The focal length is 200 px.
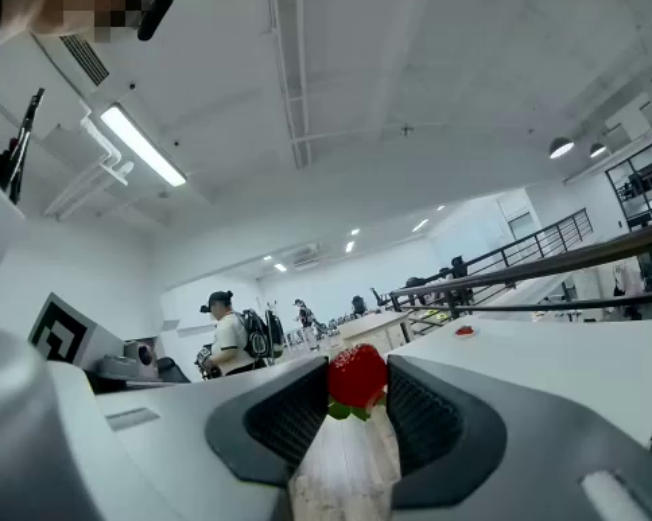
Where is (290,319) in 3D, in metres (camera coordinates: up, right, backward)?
(-1.723, -1.065, -5.861)

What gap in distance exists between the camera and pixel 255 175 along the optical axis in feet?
10.324

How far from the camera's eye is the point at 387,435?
127.7cm

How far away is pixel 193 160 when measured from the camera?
7.936 ft

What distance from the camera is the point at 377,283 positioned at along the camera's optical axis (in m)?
5.996

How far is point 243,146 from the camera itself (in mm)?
2518

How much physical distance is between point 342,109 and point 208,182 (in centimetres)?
225.3

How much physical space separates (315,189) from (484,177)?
3474 millimetres

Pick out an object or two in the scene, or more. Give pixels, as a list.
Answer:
- strawberry (357, 376)

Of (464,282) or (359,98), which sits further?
(359,98)

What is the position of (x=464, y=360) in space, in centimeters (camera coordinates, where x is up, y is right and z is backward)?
(-42.1, 55.5, -66.7)

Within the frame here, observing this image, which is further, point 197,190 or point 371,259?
point 371,259

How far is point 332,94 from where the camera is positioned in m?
2.155

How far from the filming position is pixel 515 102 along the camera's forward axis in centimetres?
232.8

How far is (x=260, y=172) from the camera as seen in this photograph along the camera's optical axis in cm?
312.3

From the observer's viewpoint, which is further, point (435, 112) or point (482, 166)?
point (482, 166)

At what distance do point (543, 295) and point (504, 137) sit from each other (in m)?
3.876

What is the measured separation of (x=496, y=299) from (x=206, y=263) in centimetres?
510.4
